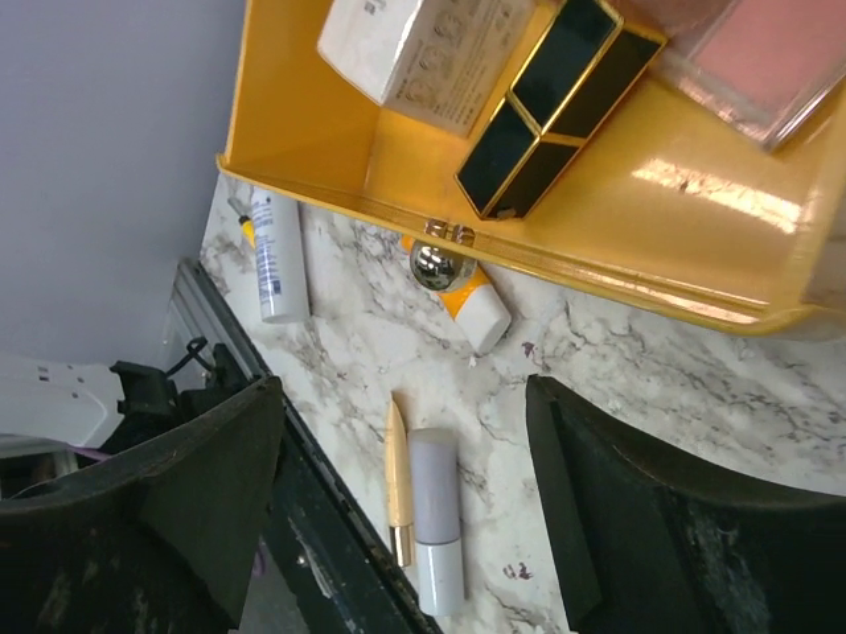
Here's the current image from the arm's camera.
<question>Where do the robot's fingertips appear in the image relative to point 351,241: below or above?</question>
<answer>Below.</answer>
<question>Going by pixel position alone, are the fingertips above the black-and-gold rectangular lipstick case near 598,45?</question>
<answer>Nope.</answer>
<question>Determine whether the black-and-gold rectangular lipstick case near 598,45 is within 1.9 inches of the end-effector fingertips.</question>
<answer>Nope.</answer>
